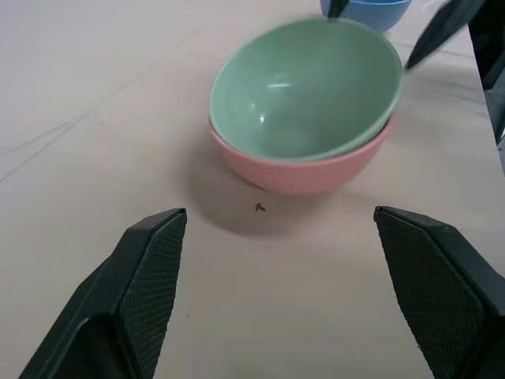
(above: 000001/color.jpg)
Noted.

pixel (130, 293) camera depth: 6.1 centimeters.
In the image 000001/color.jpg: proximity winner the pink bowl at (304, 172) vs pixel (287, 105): The pink bowl at (304, 172).
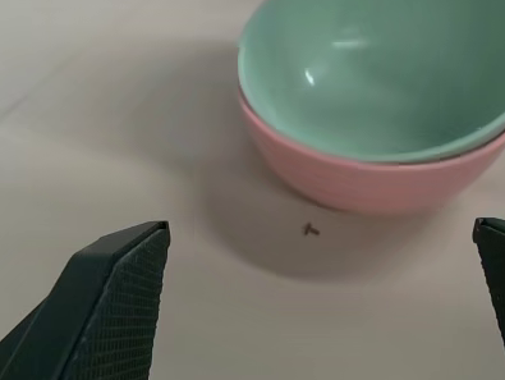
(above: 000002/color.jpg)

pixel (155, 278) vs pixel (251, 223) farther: Pixel (251, 223).
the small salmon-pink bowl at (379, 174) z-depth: 19.1 centimeters.
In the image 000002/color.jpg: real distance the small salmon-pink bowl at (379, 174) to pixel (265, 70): 9.6 centimeters.
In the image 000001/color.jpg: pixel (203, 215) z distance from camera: 23.2 centimeters.
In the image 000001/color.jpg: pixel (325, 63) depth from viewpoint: 24.9 centimeters.
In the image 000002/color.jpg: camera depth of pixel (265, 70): 25.7 centimeters.
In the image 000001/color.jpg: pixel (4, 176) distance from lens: 26.4 centimeters.
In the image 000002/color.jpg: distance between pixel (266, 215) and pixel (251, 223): 0.9 centimeters.
